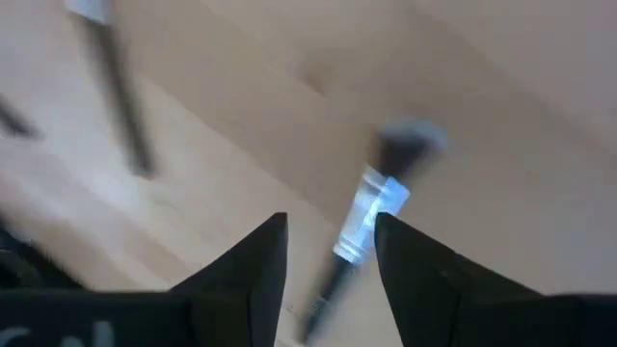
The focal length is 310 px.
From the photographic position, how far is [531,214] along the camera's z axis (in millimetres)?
123

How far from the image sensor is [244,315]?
4.7 cm

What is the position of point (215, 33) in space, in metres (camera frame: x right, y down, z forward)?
(-0.040, -0.061, 0.133)

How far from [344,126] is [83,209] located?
7.23 inches

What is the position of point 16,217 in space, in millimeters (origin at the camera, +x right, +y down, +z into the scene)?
(-216, 31, 231)

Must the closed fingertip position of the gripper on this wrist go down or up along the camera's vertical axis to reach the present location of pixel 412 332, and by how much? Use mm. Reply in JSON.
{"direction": "down", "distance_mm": 21}

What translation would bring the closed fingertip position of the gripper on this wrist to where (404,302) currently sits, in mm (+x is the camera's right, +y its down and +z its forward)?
(15, 15, -26)

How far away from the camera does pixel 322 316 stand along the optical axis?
0.178 meters

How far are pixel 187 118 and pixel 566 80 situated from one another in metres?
0.153

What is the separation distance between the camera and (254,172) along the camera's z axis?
15.4 centimetres

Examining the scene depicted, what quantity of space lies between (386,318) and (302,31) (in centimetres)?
14.5

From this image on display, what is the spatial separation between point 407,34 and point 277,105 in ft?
0.193

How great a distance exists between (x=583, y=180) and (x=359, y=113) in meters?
0.086

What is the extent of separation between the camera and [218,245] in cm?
18.1

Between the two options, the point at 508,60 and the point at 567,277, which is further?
the point at 567,277

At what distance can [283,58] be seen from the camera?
0.129 meters

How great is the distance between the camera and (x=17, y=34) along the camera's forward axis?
0.538 ft

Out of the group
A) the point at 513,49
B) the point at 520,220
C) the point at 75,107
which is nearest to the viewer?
the point at 513,49

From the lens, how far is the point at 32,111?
0.183 meters

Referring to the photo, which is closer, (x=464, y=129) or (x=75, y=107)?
(x=464, y=129)

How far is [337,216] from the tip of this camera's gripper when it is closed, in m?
0.041

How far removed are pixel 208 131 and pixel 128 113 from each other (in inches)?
1.87

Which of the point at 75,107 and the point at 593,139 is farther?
the point at 75,107

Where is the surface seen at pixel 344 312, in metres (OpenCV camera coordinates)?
(0.020, 0.075, 0.172)

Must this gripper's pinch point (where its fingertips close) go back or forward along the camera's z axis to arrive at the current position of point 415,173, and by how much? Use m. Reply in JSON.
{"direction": "forward", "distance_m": 0.022}

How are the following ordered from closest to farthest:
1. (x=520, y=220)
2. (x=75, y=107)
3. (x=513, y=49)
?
(x=513, y=49) → (x=520, y=220) → (x=75, y=107)

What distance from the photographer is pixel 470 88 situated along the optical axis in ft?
0.371
